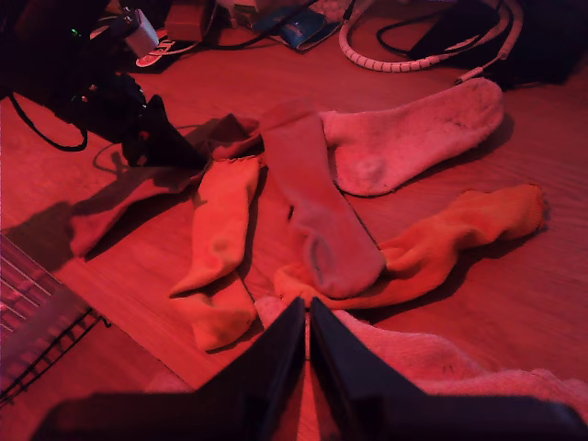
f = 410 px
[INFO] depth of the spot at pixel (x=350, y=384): 8.1 centimeters
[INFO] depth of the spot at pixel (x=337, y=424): 8.5 centimeters
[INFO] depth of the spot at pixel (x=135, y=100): 39.5 centimeters
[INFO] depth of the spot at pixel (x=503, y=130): 40.7 centimeters
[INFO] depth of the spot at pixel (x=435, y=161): 38.3 centimeters
